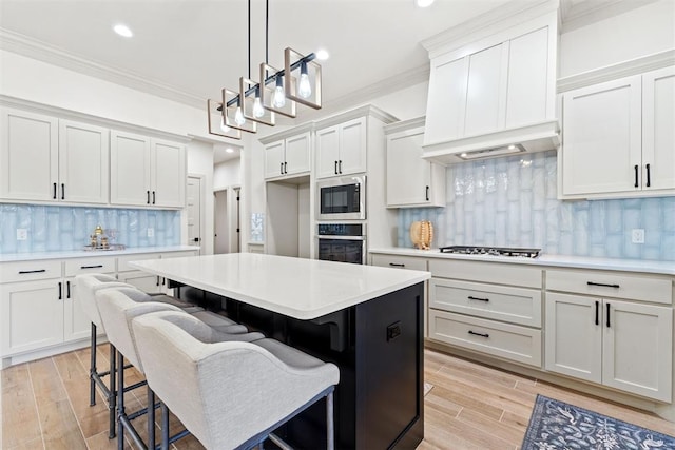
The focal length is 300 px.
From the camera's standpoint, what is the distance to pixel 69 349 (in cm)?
293

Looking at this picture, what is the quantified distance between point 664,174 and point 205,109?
508 centimetres

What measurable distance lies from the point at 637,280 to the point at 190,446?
113 inches

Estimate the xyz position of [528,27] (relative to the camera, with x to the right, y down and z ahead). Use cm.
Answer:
(155, -160, 247)

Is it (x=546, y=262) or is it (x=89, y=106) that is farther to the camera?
(x=89, y=106)

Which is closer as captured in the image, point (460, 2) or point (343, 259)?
point (460, 2)

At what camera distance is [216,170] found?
24.4 ft

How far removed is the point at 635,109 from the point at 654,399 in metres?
1.93

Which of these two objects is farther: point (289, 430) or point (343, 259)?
point (343, 259)

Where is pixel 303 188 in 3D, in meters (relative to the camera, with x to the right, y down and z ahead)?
(-0.54, -0.59, 4.83)

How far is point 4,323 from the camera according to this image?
8.38 ft

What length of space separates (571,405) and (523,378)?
15.0 inches

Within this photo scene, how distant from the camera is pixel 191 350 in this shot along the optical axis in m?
0.77

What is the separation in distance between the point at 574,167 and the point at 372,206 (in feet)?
5.87

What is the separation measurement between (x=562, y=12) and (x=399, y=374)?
315cm

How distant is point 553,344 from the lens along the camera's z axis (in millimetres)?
2250

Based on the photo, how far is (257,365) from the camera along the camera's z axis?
0.86m

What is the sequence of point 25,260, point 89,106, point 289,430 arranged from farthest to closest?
point 89,106
point 25,260
point 289,430

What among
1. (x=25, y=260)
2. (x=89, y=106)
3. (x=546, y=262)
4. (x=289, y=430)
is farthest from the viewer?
(x=89, y=106)

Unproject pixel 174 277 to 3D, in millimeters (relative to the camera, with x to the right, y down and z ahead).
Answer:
(-874, 283, 1631)

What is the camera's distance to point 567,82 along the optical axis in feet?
7.79

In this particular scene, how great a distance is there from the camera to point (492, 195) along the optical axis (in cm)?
304

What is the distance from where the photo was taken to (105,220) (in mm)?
3641
